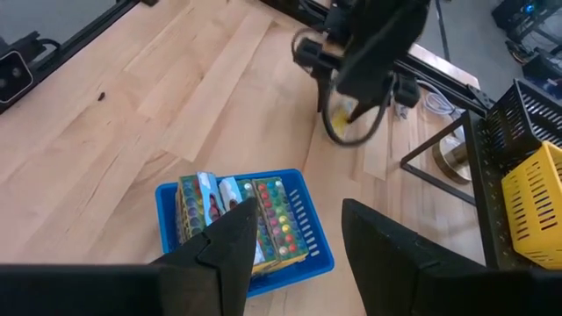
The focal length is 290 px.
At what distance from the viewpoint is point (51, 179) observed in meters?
0.279

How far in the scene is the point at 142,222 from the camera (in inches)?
11.40

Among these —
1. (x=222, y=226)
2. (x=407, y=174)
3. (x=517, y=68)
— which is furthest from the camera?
(x=517, y=68)

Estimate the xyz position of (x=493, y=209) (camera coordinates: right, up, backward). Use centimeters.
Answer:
(21.8, -5.0, -28.6)

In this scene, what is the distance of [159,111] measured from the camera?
36.5cm

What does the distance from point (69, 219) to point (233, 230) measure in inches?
10.62

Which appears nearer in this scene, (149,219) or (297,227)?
(297,227)

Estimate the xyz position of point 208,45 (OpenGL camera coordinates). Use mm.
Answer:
(-113, 186, -460)

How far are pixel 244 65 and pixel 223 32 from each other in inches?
3.08

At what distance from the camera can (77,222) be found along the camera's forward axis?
269 mm

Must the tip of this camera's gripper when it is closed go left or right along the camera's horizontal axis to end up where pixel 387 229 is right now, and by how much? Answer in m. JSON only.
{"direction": "right", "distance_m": 0.019}

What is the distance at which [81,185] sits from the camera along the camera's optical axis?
0.286 metres

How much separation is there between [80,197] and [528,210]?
17.12 inches

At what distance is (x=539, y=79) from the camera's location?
3.317 meters

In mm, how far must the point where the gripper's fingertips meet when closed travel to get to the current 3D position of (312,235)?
201

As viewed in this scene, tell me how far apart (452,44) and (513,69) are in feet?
3.059

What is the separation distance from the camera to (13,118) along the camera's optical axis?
0.296 m

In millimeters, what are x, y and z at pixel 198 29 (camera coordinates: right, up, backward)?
(-134, 217, -471)

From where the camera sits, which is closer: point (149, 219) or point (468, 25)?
point (149, 219)

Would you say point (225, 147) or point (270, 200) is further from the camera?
point (225, 147)

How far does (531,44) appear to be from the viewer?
11.860 ft

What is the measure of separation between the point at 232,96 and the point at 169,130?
0.364 ft

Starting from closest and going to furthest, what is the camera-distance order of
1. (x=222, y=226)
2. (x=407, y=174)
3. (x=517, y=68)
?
1. (x=222, y=226)
2. (x=407, y=174)
3. (x=517, y=68)

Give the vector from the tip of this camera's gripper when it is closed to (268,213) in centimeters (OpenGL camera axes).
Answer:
(-1.9, -2.6, -12.4)

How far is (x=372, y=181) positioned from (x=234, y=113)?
0.233 meters

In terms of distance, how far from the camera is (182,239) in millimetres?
249

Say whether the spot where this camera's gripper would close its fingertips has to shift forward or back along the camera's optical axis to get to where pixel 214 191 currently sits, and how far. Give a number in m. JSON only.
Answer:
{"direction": "forward", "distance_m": 0.114}
